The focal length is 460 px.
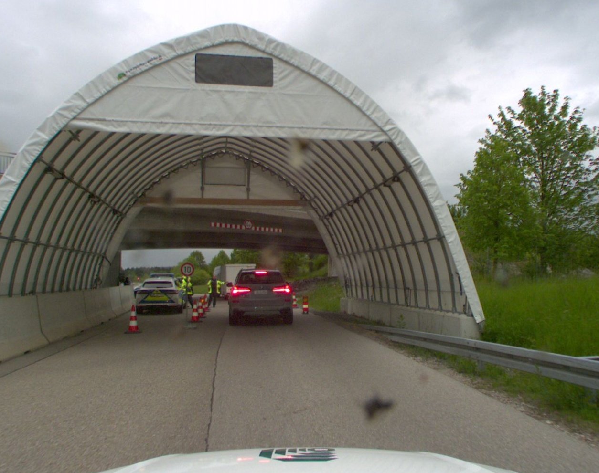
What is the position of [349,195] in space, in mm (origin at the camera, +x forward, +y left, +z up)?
(15755, -1653, 1333)

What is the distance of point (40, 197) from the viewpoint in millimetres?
10875

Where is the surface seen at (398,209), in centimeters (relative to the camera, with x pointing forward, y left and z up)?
(1284, -268, 70)

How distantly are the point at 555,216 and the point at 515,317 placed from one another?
684 inches

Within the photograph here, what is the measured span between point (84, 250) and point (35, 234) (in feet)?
14.6

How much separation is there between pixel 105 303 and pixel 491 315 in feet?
41.8

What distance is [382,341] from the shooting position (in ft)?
35.1

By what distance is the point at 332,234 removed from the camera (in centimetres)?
1991

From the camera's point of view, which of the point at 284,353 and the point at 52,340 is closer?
the point at 284,353

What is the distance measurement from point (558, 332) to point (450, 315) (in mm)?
2683

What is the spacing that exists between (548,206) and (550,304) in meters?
16.5

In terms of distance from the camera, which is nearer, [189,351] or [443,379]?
[443,379]

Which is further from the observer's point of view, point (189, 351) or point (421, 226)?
point (421, 226)

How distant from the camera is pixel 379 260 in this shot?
1578cm

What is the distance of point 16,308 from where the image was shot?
9352mm

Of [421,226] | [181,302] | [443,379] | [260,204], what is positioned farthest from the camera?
[181,302]

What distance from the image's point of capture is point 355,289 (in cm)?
1964

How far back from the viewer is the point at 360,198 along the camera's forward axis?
48.3 feet

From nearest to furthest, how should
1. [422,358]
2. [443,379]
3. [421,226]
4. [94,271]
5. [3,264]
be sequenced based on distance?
[443,379] → [422,358] → [3,264] → [421,226] → [94,271]

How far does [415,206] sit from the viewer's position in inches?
462

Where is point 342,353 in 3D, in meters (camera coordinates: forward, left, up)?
(8.73, -0.80, -2.22)

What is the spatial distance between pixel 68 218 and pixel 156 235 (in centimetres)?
2165

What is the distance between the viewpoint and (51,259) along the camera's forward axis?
1281 centimetres
